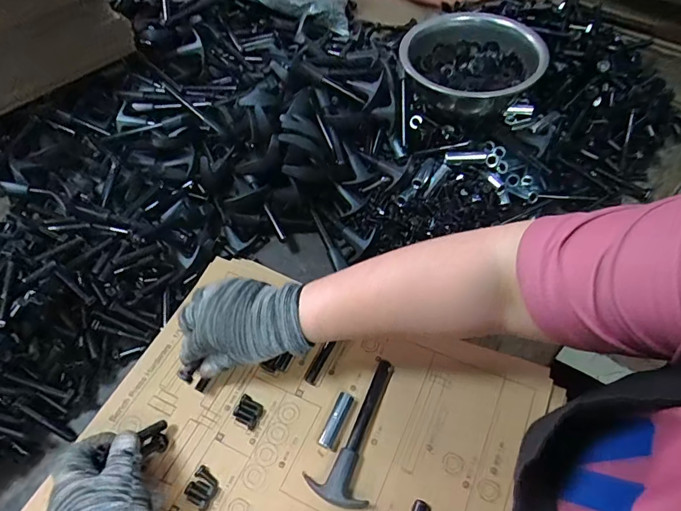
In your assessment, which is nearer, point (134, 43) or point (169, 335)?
point (169, 335)

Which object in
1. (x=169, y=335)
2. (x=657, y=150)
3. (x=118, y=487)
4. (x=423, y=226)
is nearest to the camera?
(x=118, y=487)

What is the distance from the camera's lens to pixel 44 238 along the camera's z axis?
469 millimetres

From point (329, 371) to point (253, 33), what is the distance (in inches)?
25.81

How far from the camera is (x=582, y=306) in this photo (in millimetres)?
253

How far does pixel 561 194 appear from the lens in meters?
0.556

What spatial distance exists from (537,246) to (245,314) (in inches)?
9.21

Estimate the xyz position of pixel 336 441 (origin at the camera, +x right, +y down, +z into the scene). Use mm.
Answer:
(-4, 165, 384)

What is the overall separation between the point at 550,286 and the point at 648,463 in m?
0.106

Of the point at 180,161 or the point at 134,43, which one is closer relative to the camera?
the point at 180,161

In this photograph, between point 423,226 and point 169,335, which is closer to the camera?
point 169,335

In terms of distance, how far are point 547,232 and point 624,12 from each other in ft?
1.560

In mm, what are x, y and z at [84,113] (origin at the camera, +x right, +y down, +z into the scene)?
(-407, -225, 730)

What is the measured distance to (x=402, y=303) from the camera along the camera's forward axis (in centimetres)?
33.8

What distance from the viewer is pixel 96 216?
1.685 ft

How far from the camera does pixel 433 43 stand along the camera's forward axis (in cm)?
61.0

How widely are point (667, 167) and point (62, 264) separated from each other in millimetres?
758

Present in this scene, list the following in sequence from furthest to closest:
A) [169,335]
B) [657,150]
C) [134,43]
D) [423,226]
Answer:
[134,43]
[657,150]
[423,226]
[169,335]

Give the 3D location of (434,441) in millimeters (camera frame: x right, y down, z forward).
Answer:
(83, 165, 380)

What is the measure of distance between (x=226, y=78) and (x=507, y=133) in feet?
1.492

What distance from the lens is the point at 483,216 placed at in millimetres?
542

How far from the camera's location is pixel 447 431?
384mm

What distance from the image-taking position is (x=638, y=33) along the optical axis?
0.611m
